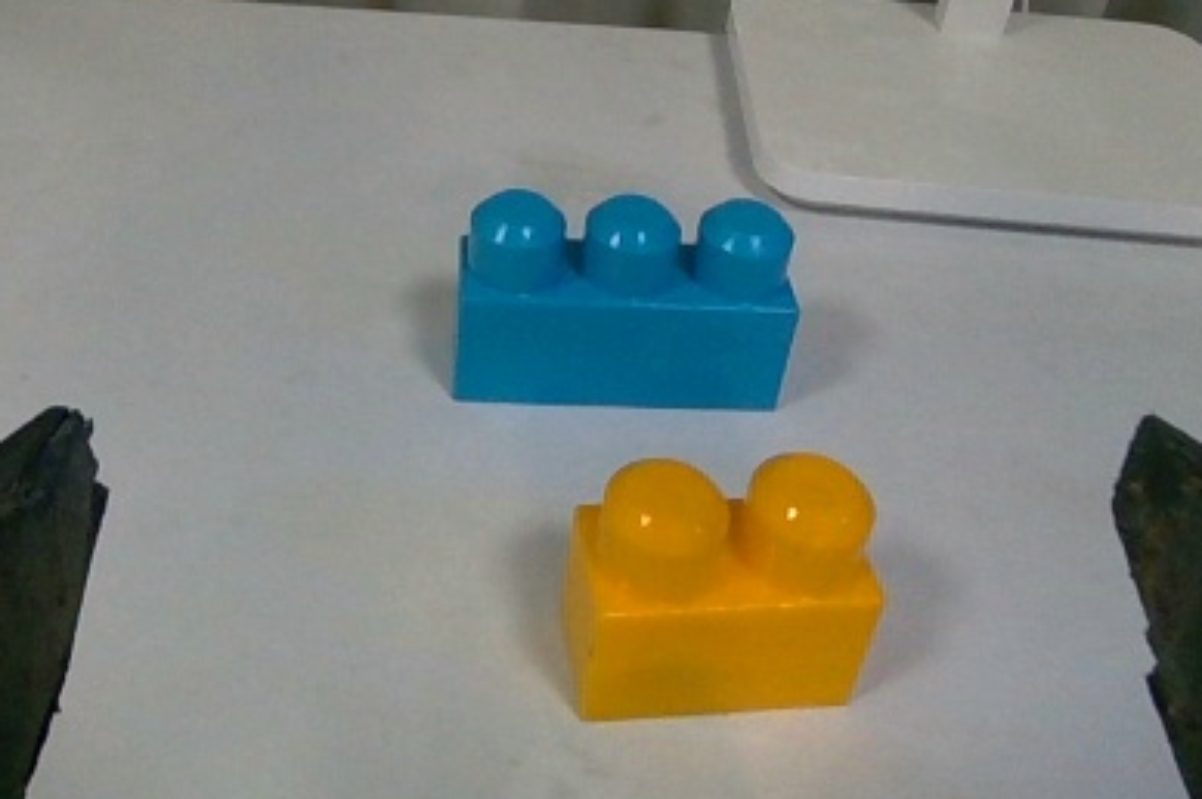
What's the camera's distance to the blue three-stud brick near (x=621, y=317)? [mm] The camera is 354 millimeters from the blue three-stud brick near (x=621, y=317).
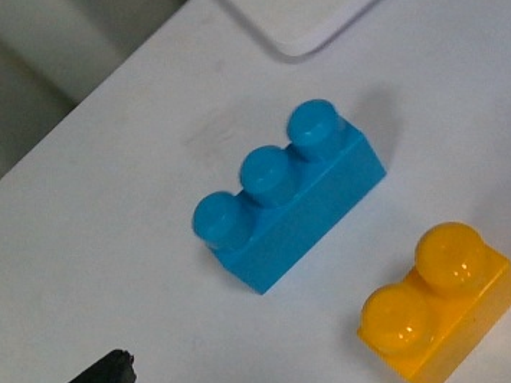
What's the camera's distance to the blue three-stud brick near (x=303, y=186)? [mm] The camera is 293 millimeters from the blue three-stud brick near (x=303, y=186).
